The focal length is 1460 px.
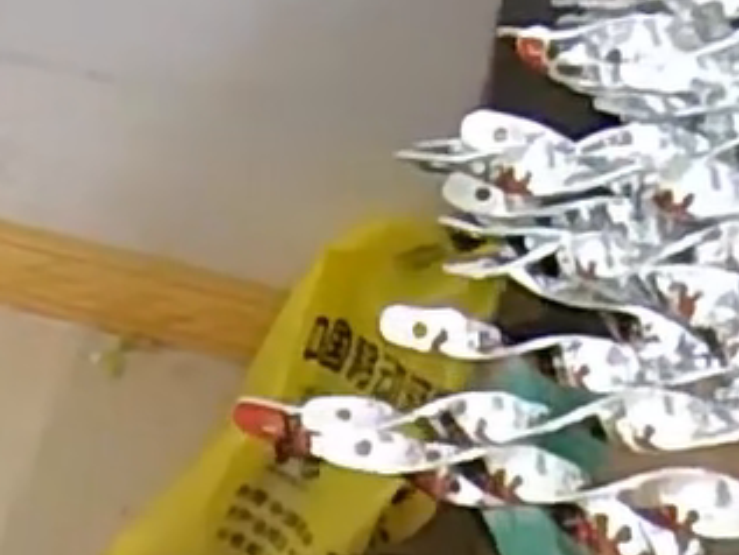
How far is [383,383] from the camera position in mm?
999

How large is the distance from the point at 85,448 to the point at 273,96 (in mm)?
385

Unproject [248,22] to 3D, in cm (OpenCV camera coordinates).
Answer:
(-7.2, -15.0, 84.9)

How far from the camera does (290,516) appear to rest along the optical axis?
1009mm

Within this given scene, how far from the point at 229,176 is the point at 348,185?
0.273 feet

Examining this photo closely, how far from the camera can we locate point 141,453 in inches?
45.02

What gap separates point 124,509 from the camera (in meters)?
1.128

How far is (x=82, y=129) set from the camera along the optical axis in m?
0.980

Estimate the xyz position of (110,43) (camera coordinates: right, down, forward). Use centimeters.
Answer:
(-16.2, -14.7, 89.3)

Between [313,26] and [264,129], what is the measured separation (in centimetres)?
11.8

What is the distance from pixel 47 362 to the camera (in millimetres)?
1180

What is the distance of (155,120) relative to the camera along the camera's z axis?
95.7cm

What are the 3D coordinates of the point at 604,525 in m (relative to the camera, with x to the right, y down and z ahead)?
(0.049, 0.053, 0.328)

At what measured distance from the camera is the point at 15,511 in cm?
113.3

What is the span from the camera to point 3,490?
1141mm
